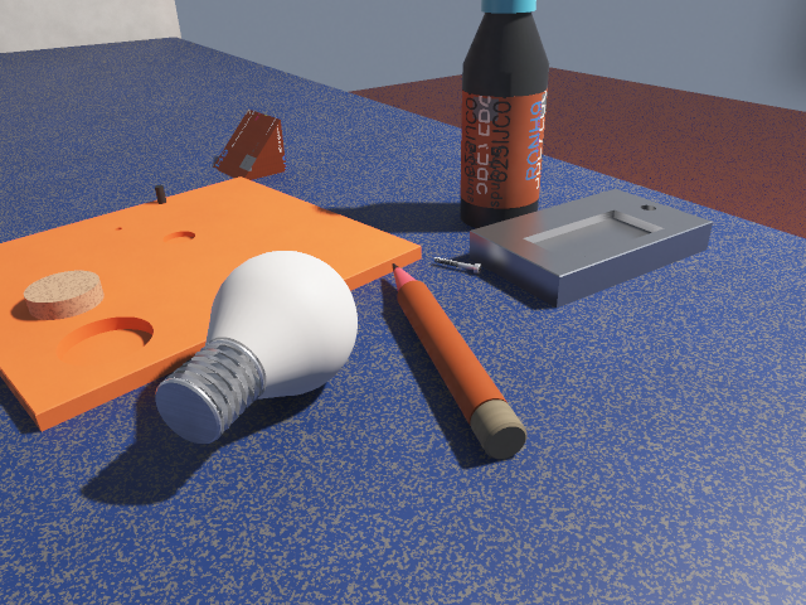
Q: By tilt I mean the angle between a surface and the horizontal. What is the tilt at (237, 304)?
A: Approx. 32 deg
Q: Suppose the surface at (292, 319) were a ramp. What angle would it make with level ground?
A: Approx. 55 deg
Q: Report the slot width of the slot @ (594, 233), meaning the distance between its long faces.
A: Approx. 3.5 cm
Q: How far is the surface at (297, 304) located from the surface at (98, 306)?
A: Approx. 13.7 cm
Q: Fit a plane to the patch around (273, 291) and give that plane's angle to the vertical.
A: Approx. 54 deg
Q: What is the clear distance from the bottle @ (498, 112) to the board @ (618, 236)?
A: Approx. 1.5 cm
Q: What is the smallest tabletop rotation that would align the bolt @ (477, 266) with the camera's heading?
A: Approx. 59 deg
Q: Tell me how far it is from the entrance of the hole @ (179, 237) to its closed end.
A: Approx. 0.3 cm
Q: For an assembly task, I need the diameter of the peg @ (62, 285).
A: Approx. 3.3 cm
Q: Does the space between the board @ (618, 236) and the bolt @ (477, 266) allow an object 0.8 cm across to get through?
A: No
